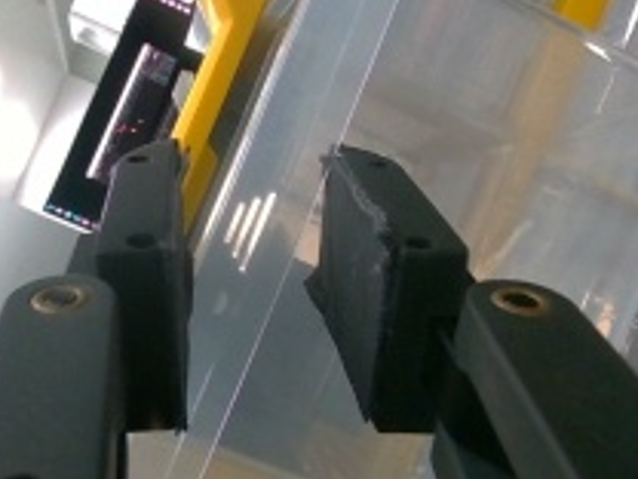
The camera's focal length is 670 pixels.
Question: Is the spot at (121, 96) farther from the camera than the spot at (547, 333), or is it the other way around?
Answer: The spot at (121, 96).

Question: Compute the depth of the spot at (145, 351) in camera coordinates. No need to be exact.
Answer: 8cm.

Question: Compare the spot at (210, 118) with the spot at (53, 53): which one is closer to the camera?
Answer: The spot at (210, 118).

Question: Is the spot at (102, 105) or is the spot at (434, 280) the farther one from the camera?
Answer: The spot at (102, 105).

